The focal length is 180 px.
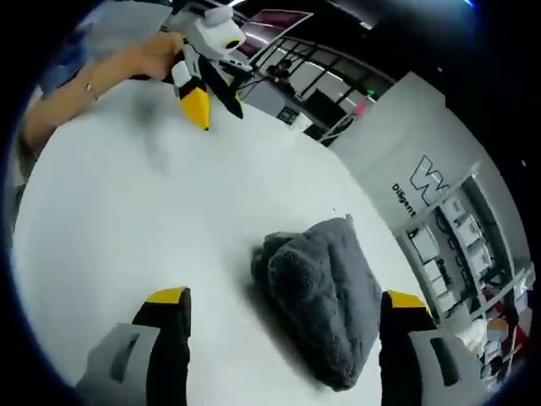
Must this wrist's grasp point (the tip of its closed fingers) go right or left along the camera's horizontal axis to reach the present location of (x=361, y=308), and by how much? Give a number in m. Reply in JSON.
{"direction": "right", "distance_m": 0.080}

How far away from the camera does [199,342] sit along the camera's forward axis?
0.345 feet

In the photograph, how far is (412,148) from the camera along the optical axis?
1.928 m

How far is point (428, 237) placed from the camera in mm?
1549

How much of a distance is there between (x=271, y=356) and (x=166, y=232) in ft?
0.524

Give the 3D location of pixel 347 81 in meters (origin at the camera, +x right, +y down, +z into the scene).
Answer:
(1.438, -2.785, 2.933)

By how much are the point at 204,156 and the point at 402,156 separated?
268.8 cm

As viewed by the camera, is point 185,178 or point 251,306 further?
point 185,178

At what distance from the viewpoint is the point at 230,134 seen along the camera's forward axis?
348 millimetres

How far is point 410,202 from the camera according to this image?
2.027 metres

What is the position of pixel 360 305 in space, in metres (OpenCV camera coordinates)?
(0.090, 0.108, 0.166)

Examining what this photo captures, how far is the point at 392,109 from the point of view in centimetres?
194.3

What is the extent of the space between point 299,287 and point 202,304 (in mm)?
86

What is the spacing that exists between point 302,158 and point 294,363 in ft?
1.720

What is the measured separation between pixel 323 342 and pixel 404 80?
10.591 ft

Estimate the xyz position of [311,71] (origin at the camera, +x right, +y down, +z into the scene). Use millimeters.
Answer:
(770, -3451, 3409)

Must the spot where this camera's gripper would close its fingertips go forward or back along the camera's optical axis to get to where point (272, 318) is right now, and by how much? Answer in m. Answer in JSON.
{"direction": "forward", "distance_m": 0.035}

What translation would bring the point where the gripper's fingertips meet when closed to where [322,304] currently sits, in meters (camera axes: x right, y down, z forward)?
(0.025, 0.025, 0.007)

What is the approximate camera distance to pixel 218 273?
0.160m

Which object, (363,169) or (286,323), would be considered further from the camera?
(363,169)

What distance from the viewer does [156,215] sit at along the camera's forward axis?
0.489 ft

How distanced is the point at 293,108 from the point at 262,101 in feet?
1.495

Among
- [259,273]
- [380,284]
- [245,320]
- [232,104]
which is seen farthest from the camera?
[380,284]

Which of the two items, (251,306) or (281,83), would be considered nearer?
(251,306)

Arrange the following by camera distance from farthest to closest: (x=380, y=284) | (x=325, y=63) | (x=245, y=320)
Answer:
(x=325, y=63)
(x=380, y=284)
(x=245, y=320)

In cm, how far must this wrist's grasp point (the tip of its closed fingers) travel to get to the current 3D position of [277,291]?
2.6

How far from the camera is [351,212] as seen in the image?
0.537 meters
